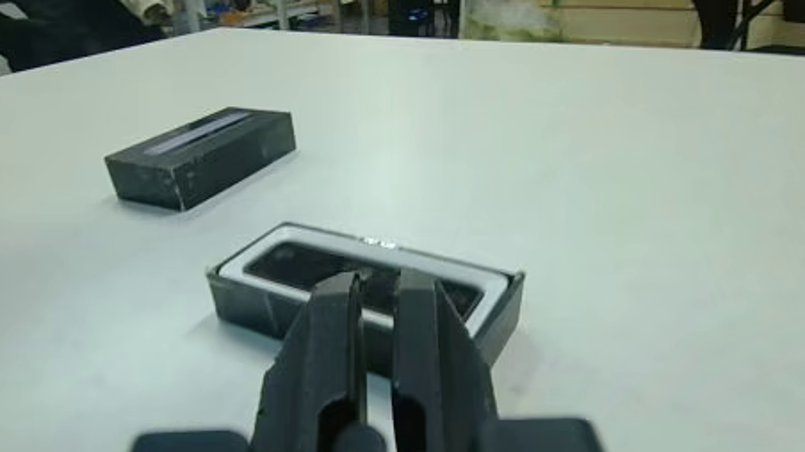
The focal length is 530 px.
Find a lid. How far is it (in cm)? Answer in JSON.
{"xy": [202, 153], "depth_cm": 29.9}
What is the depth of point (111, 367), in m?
0.186
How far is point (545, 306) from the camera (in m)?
0.202
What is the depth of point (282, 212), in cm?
28.7
